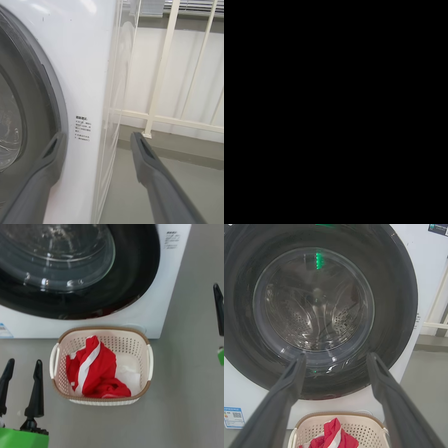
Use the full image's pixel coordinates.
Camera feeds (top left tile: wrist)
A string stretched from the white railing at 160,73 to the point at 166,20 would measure 32.5cm.
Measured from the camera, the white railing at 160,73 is 109.5cm away.
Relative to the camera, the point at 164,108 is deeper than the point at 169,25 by 25.3cm.
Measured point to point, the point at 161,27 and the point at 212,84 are 50.7cm apart.
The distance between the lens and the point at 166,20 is 108.8cm.
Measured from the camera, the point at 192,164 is 110.5cm away.
